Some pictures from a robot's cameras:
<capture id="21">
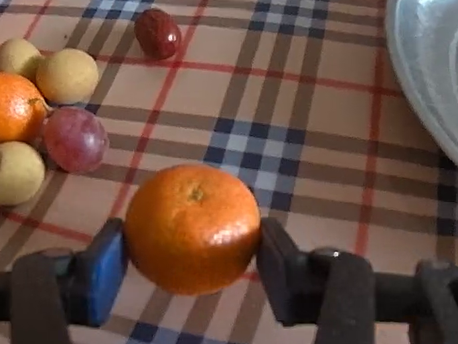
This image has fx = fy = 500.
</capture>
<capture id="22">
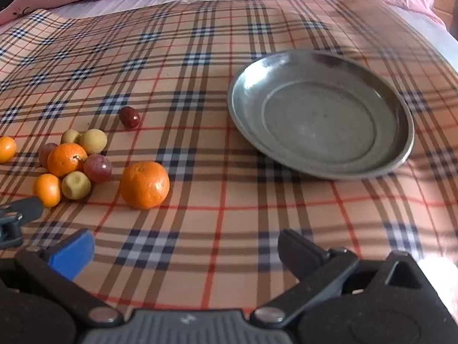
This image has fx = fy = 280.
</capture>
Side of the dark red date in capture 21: left.
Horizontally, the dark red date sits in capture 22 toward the left.
